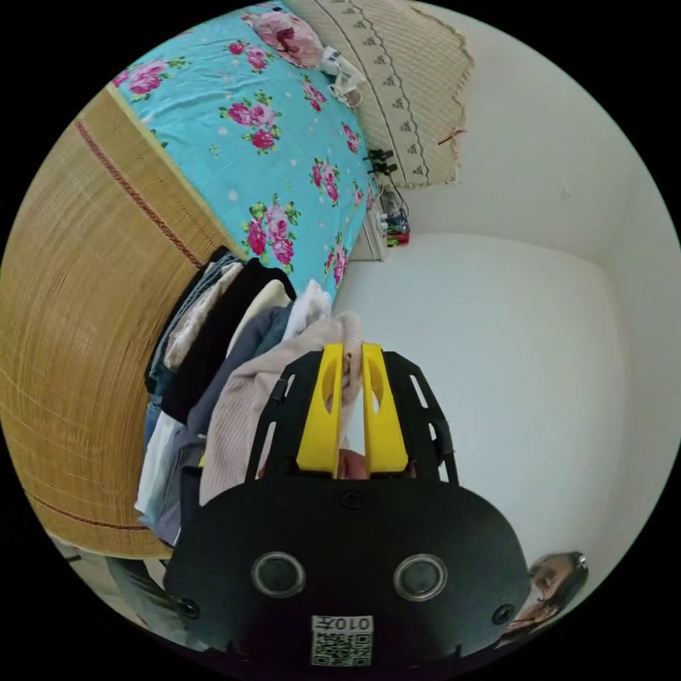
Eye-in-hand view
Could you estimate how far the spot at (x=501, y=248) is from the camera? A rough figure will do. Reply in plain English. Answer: That's 1.5 meters.
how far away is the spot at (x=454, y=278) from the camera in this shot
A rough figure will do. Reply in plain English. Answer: 1.5 meters, roughly.
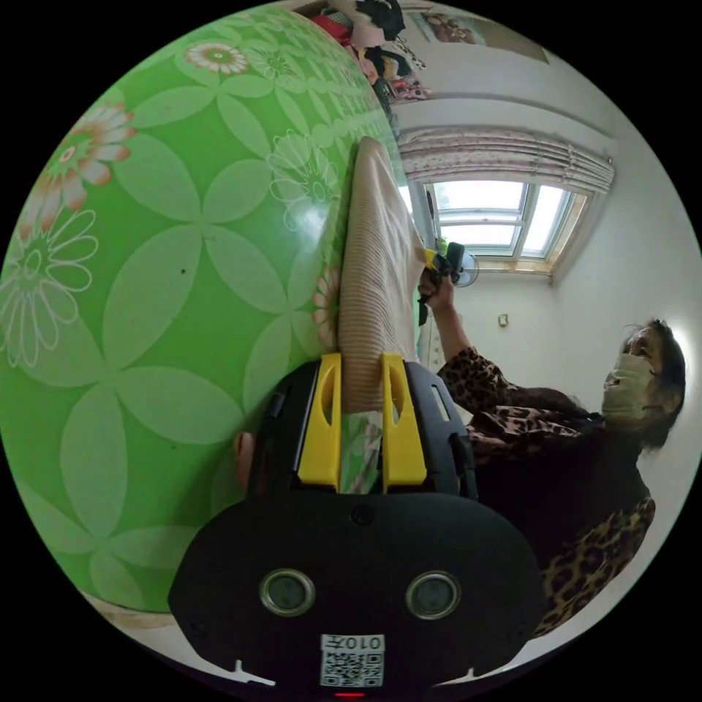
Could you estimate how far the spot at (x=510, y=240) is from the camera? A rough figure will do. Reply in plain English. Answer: That's 2.8 meters.
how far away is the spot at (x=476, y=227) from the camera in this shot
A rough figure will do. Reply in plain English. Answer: 2.8 meters, roughly.
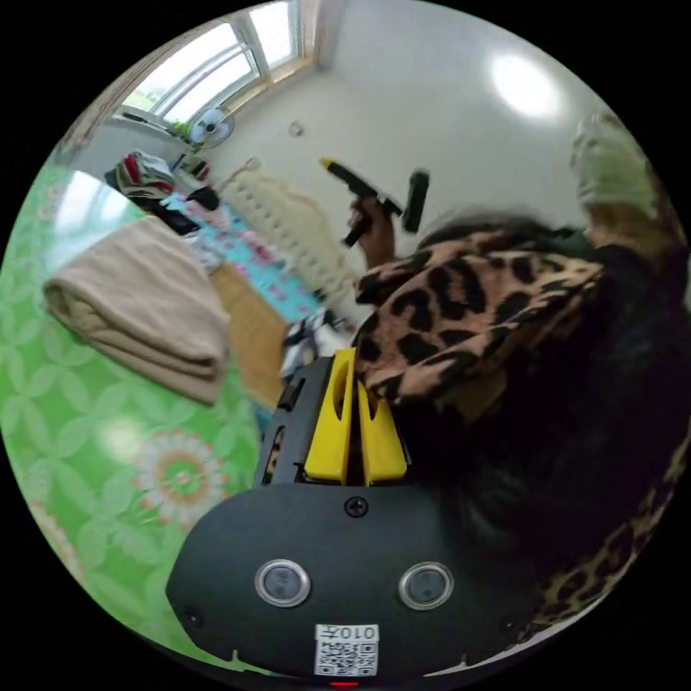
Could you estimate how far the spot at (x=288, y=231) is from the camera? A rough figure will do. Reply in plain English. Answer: That's 2.4 meters.
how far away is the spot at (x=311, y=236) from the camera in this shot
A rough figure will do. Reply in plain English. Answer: 2.5 meters, roughly.
